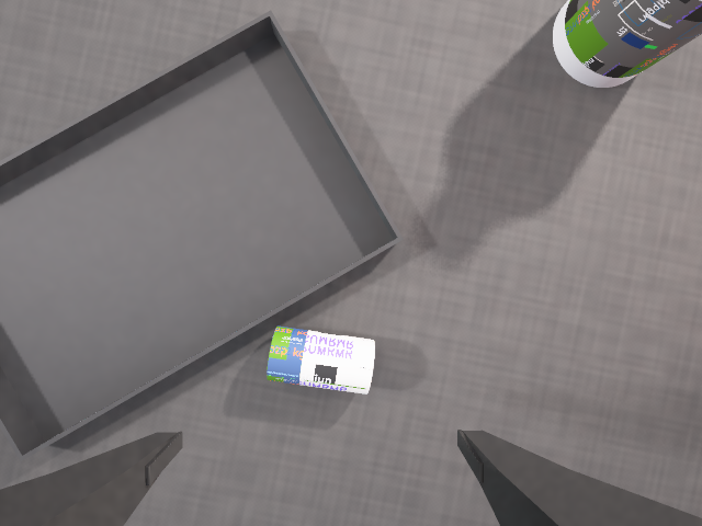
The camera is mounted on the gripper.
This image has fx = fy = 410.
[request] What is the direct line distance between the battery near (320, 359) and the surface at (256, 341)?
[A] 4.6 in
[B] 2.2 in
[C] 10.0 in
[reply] [B] 2.2 in
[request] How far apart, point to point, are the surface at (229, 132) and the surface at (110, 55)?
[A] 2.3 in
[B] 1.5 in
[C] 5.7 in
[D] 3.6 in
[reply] [D] 3.6 in
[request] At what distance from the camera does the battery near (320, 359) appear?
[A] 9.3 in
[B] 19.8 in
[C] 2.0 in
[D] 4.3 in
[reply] [A] 9.3 in
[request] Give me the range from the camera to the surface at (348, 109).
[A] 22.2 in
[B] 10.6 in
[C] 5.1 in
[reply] [B] 10.6 in
